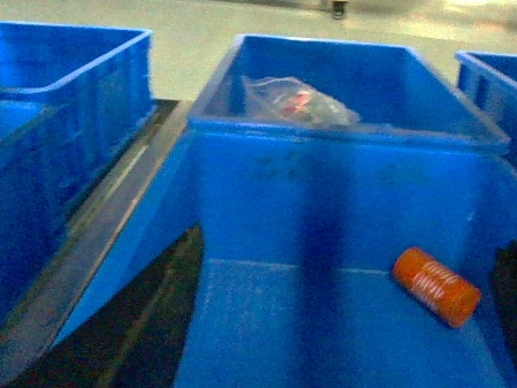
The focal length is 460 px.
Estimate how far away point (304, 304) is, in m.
0.476
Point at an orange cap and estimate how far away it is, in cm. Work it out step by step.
Position in the image: (435, 287)
Opposite edges: (400, 255), (471, 313)
Span in the image = √((471 − 400)² + (313 − 255)²) = 92 px
Physical span ≈ 8.9 cm
Distance = focal length × physical span ÷ span in the image = 460 × 8.9 ÷ 92 = 44.5 cm
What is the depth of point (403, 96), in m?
0.877
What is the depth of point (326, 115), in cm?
68.9
